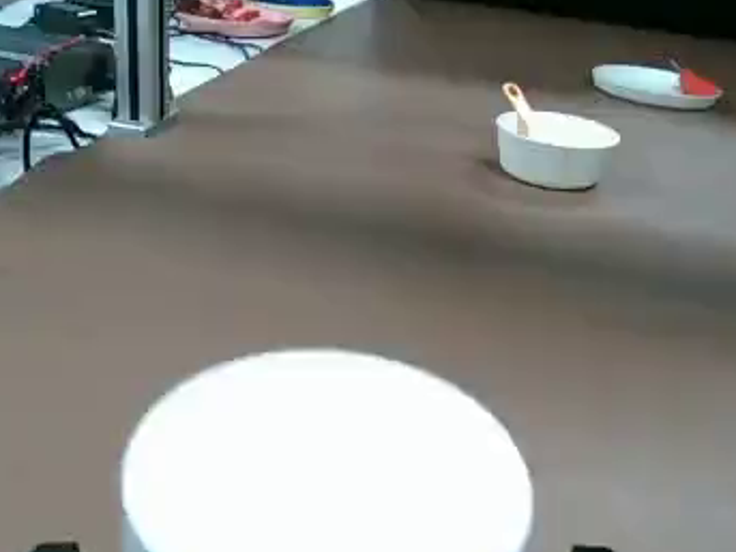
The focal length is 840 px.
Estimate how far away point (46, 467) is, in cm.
37.6
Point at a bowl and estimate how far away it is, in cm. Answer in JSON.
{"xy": [565, 155], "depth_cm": 76.3}
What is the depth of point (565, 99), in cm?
111.4
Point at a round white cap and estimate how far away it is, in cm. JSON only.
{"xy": [316, 488], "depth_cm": 11.3}
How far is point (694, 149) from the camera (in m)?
0.95
